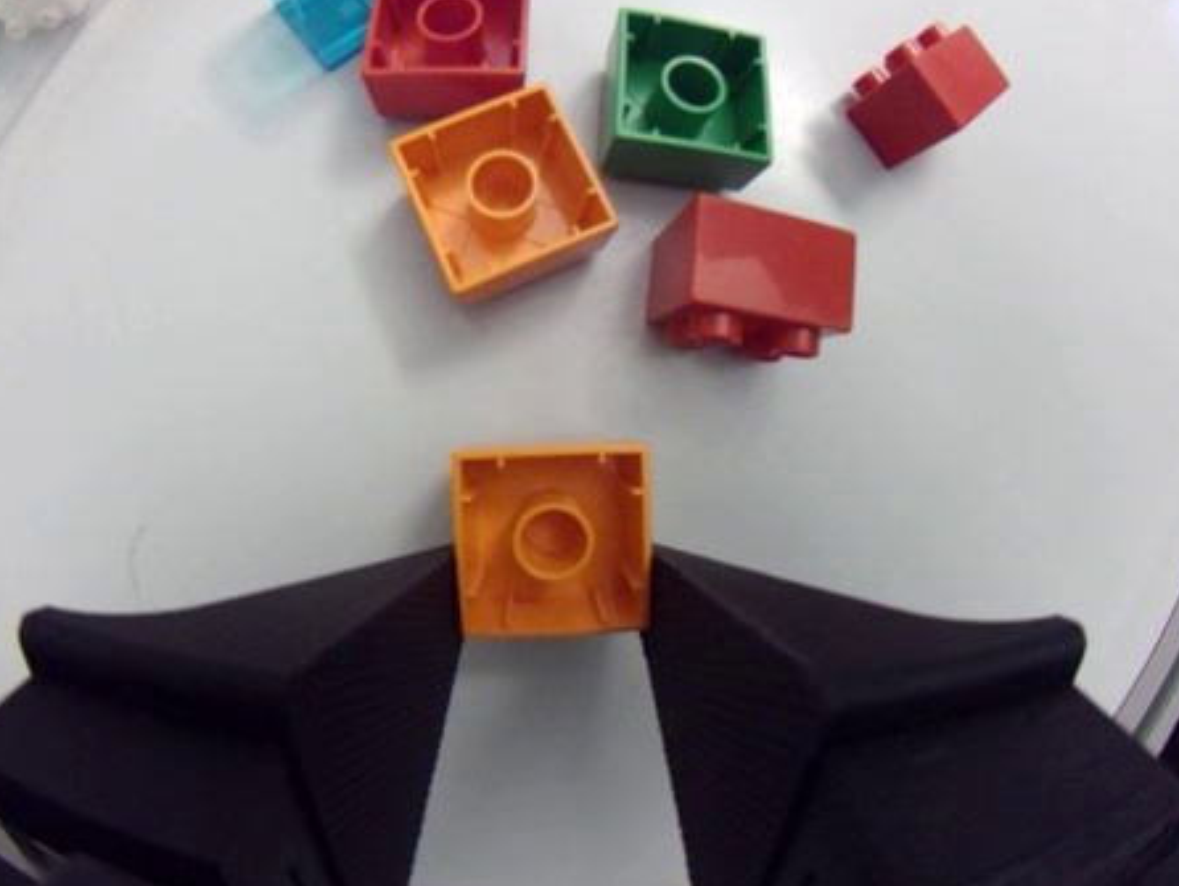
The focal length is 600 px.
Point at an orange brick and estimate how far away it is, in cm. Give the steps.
Position in the image: (553, 538)
Edges: (548, 447), (554, 634)
Apparent span = sqrt((554 - 548)^2 + (634 - 447)^2) = 187 px
True span: about 3.2 cm
Distance = focal length * true span / apparent span = 600 * 3.2 / 187 = 10.3 cm
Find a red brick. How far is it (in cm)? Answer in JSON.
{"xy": [752, 268], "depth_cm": 9.5}
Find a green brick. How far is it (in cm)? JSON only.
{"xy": [685, 96], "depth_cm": 11.3}
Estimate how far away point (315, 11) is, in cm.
9.9
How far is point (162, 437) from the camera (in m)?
0.117
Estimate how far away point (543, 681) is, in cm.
12.3
